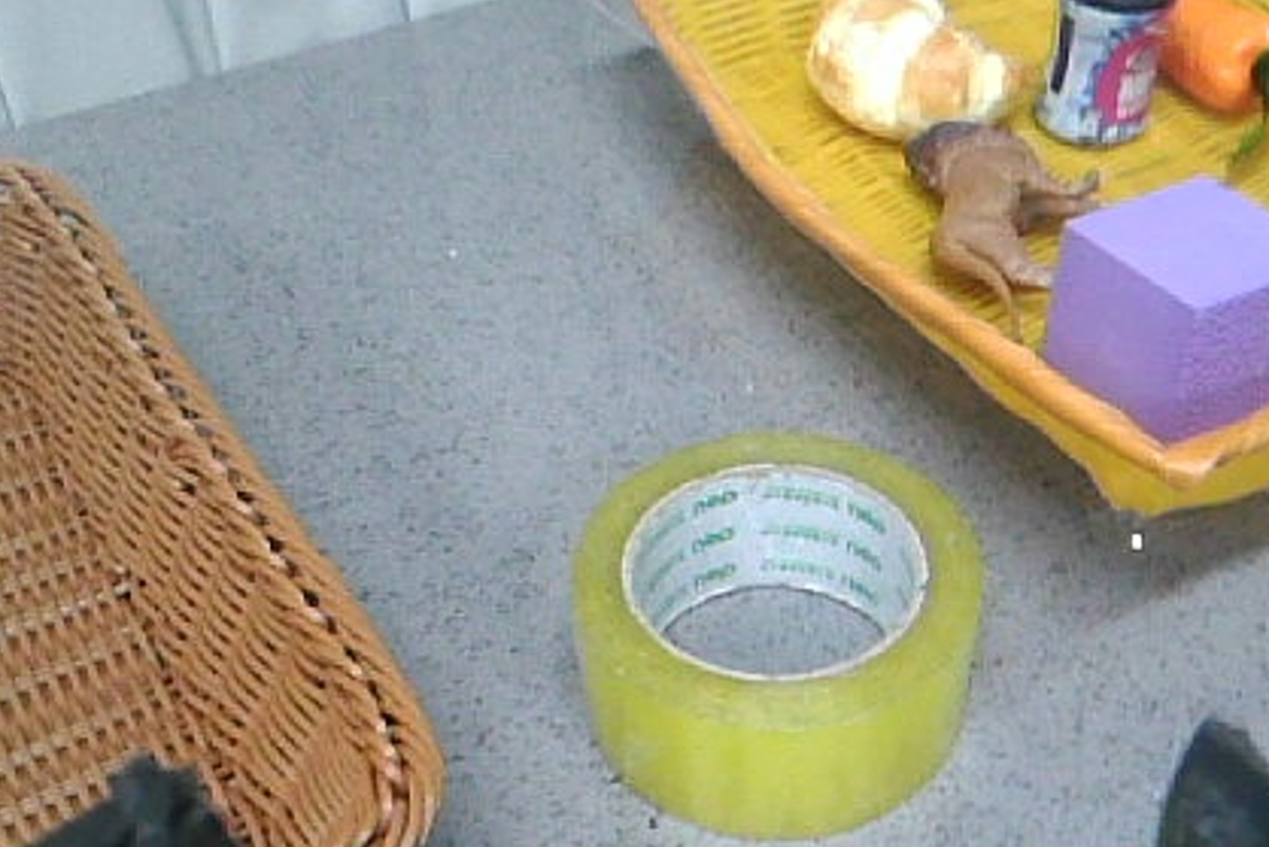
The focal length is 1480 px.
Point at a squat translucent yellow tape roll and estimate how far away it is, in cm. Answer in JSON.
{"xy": [742, 751], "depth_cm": 36.6}
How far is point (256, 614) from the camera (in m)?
0.383
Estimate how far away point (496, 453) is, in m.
0.503
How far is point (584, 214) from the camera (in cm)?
60.5
